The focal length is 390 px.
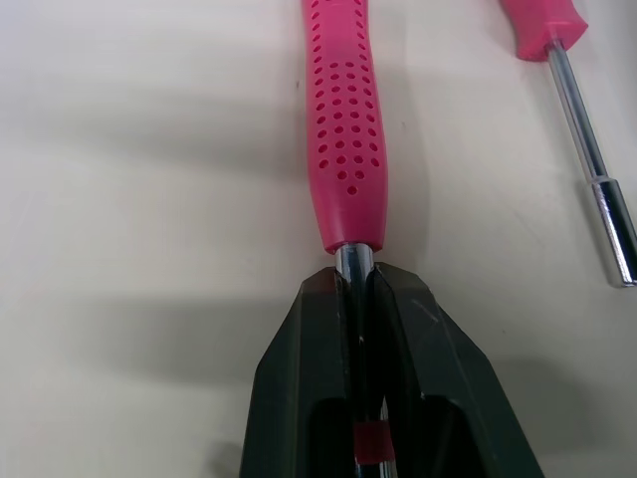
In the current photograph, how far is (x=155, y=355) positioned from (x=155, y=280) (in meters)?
0.019

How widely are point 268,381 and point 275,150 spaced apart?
73 millimetres

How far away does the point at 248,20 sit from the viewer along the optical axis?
0.132 metres

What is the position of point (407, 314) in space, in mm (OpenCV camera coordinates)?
(15, 13, 69)

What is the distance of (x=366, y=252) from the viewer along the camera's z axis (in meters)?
0.092

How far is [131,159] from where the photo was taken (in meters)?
0.110

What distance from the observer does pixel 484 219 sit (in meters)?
0.118

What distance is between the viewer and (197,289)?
0.101 metres

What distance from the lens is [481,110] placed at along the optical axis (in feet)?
0.439

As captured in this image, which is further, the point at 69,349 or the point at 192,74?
the point at 192,74

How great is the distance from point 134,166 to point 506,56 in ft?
0.444

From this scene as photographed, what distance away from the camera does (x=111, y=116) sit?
0.375 ft

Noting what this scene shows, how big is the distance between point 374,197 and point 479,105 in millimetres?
69

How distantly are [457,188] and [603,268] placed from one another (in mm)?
49

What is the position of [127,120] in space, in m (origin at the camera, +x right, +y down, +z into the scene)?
(-0.057, -0.035, 0.114)

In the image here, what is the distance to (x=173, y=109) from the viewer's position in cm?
11.7

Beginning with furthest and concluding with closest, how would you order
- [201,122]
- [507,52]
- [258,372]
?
[507,52] → [201,122] → [258,372]

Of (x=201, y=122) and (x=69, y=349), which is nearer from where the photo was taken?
(x=69, y=349)

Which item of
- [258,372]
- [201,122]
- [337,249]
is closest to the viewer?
[258,372]

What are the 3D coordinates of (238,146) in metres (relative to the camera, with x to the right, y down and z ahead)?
(-0.025, -0.027, 0.115)

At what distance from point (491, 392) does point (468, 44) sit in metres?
0.131

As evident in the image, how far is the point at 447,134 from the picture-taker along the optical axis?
12.8 centimetres

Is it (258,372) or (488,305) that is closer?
(258,372)
